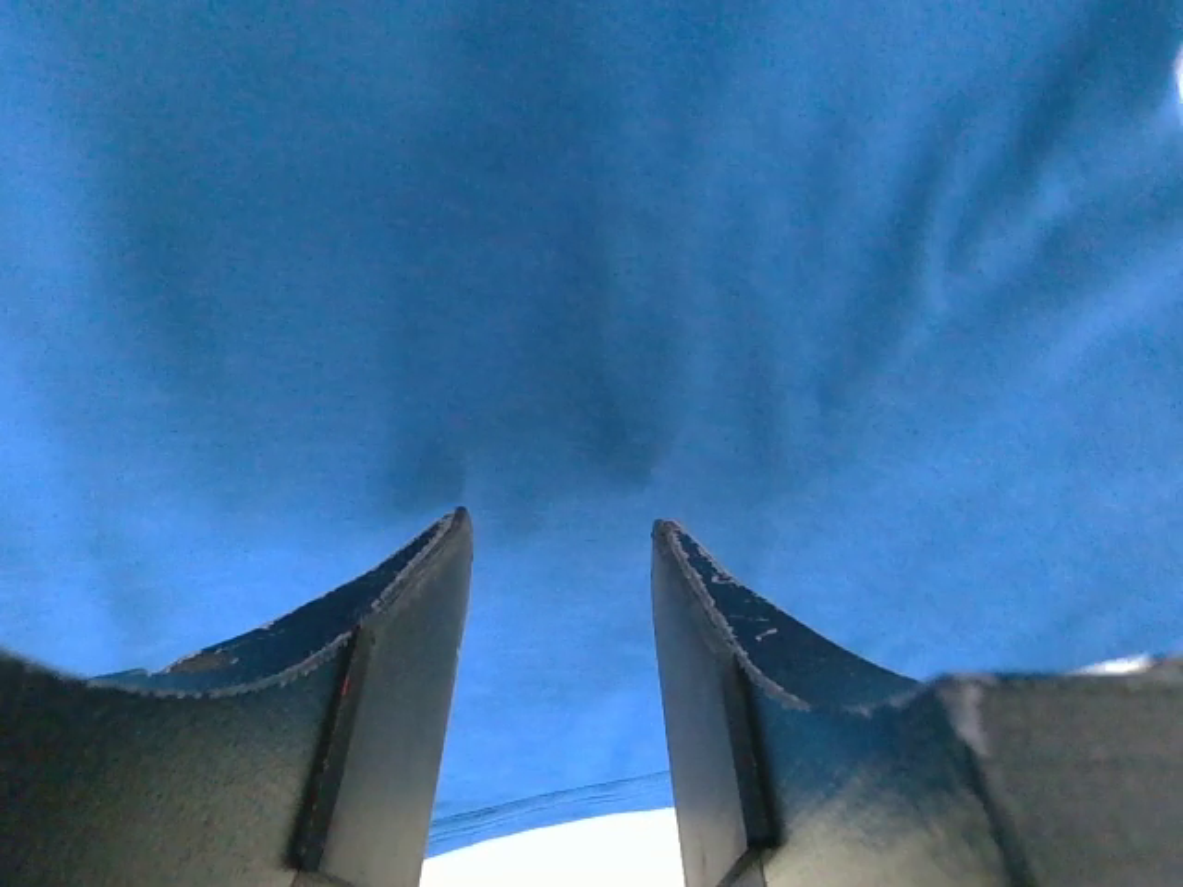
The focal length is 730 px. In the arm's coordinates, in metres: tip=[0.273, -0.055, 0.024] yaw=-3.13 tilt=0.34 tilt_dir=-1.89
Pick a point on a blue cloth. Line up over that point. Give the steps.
Blue cloth: at (806, 278)
Spot straight below the gripper: (554, 488)
Error right in the image ≈ 0.051 m
Error up in the image ≈ 0.047 m
Image right, in the arm's axes = (cos(yaw), sin(yaw)) = (cos(-3.13), sin(-3.13)) = (-1.000, -0.012)
Image up, in the arm's axes = (-sin(yaw), cos(yaw)) = (0.012, -1.000)
Move = error right × image right + error up × image up = 0.051 × (-1.000, -0.012) + 0.047 × (0.012, -1.000) = (-0.050, -0.048) m
Goal = tip + move = (0.273, -0.055) + (-0.050, -0.048) = (0.223, -0.103) m
Length of the move = √((-0.050)² + (-0.048)²) = 0.069 m
Lined up before the move (within 0.02 m)? 0.069 ≥ 0.02, so no
